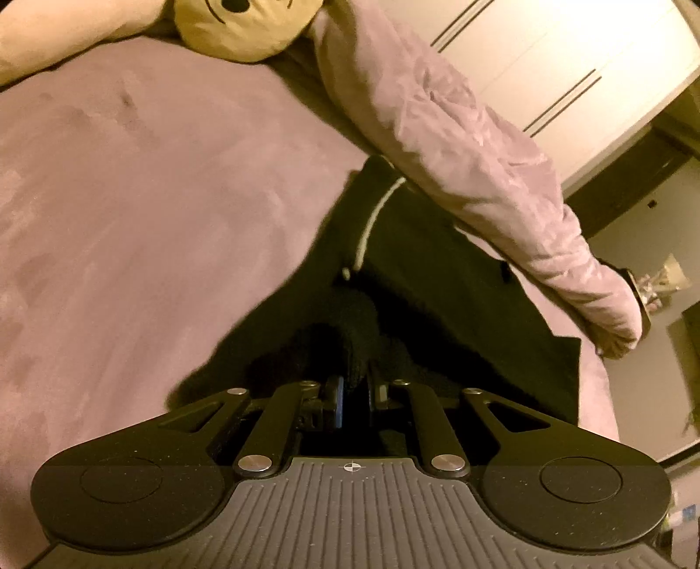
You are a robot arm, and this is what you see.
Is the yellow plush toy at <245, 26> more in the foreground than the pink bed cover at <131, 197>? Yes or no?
no

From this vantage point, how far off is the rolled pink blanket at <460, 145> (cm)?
52.1 cm

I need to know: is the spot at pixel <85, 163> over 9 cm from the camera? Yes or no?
yes

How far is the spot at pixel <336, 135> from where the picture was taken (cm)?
48.3 cm

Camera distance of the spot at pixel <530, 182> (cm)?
97.7 cm

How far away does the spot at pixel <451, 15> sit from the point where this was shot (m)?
1.373 m

